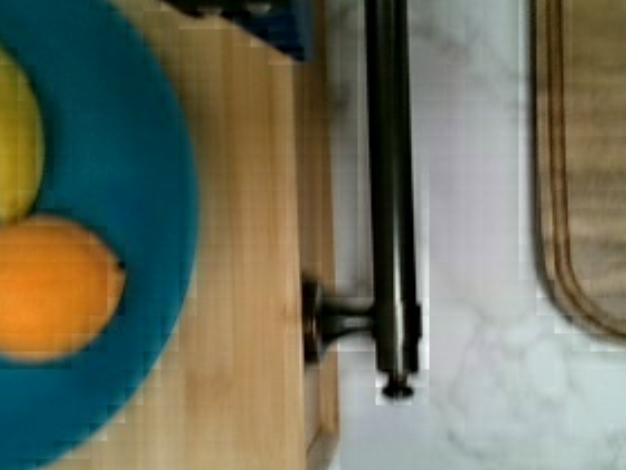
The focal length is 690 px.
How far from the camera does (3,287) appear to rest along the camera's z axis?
0.258 meters

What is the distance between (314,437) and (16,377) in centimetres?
15.4

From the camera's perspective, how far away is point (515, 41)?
40.9 cm

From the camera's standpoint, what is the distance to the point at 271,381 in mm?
297

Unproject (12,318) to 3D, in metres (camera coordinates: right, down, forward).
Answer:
(-0.109, 0.030, 0.256)

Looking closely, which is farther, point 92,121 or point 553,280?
point 553,280

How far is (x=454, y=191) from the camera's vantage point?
0.413m

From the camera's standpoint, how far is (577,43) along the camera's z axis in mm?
391

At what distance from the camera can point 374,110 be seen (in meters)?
0.336

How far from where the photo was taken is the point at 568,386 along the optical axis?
40.2 cm

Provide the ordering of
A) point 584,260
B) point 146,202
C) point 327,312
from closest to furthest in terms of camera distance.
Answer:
point 146,202, point 327,312, point 584,260

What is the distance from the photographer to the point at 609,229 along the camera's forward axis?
38.5cm

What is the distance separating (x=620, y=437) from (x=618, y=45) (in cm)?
22.6

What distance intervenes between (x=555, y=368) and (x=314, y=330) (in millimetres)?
169

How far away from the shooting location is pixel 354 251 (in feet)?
1.375

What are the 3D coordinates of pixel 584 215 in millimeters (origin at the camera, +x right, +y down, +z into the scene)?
(155, -11, 388)

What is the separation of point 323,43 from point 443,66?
0.074 meters

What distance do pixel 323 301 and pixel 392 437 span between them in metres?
0.132

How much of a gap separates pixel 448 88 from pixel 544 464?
232 millimetres

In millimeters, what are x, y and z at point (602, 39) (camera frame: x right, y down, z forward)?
(165, -112, 389)

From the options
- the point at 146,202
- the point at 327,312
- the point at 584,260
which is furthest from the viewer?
the point at 584,260
